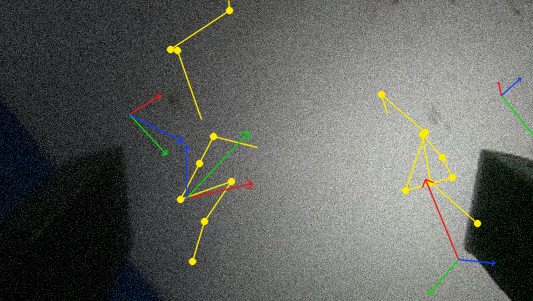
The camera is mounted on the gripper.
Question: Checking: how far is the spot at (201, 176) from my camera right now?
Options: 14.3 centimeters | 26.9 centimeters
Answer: 26.9 centimeters

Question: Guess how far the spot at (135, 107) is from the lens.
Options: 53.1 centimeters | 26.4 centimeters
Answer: 26.4 centimeters

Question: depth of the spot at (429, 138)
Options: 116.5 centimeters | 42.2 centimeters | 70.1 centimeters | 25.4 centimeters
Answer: 25.4 centimeters

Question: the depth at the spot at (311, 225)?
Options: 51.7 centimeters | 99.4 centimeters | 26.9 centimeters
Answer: 26.9 centimeters

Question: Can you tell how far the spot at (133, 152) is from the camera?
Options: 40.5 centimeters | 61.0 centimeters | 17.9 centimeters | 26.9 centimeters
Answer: 26.9 centimeters

